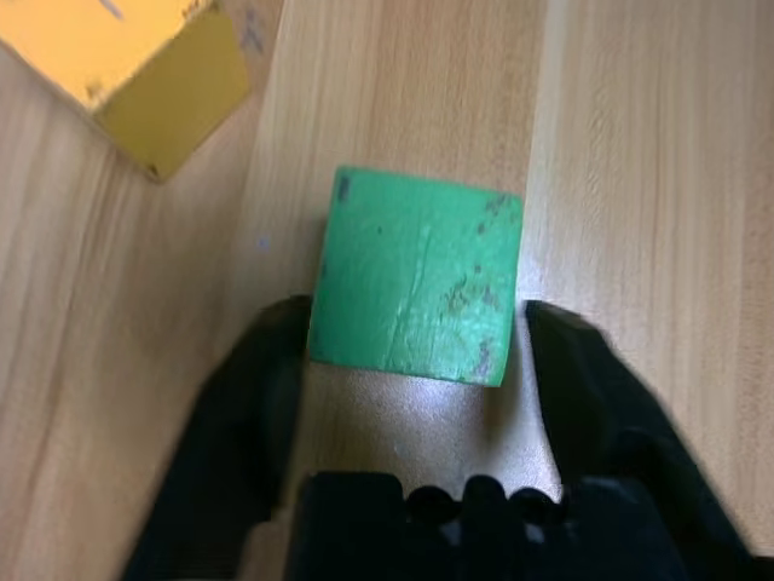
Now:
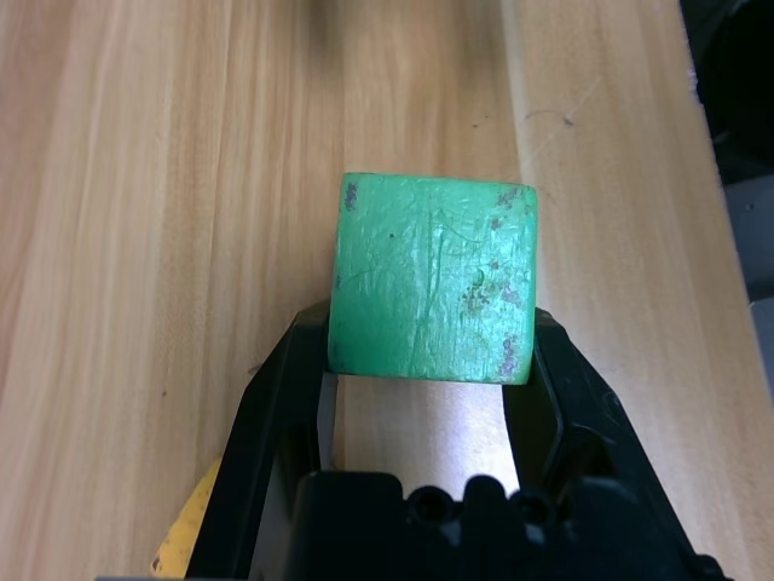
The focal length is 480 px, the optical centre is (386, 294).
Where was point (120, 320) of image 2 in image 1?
out of view
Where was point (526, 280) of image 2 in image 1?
moved
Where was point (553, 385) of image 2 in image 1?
on the gripper
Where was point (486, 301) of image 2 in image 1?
moved
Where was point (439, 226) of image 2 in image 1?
moved
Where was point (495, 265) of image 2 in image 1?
moved
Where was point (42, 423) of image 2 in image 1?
out of view
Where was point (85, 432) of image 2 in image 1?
out of view
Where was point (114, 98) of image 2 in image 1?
out of view
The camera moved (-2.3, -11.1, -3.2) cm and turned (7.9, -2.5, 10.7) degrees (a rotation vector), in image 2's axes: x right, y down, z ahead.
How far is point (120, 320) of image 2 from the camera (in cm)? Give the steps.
Match in image 1: out of view, so can't triangulate
Depth ≈ 19.8 cm
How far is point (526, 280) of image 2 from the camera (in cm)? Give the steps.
Match in image 1: it moved, so can't triangulate
Depth ≈ 9.0 cm
